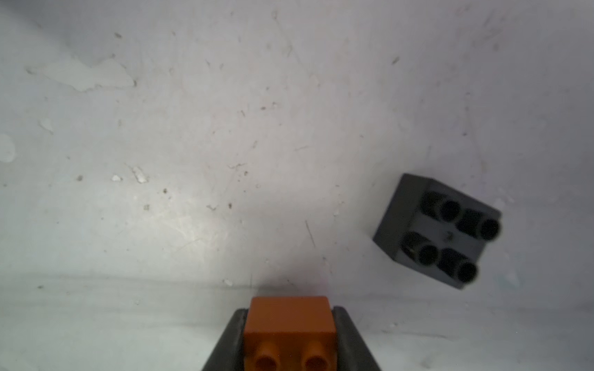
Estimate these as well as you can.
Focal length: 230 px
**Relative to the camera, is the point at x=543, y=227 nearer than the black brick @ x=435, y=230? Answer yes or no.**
No

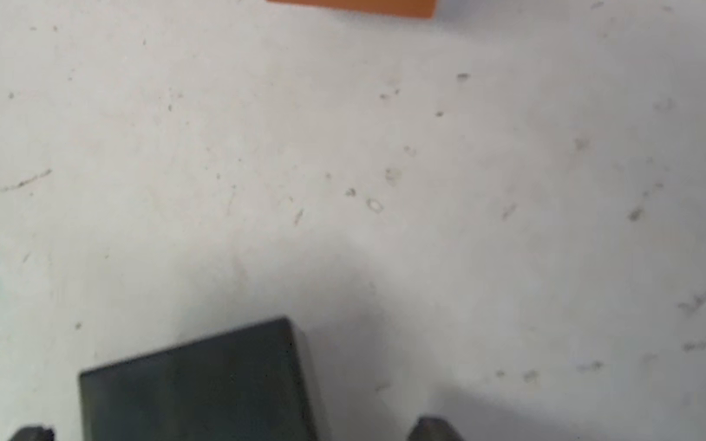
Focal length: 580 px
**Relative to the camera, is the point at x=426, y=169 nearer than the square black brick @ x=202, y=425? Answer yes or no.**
No

